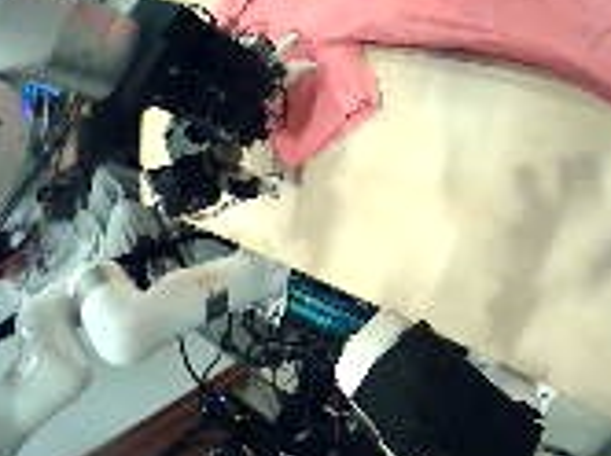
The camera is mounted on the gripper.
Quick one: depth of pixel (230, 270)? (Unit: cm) 44.2 centimeters
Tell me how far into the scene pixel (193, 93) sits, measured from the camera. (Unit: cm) 21.6 centimeters
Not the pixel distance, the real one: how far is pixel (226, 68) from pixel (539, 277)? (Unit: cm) 36.1 centimeters
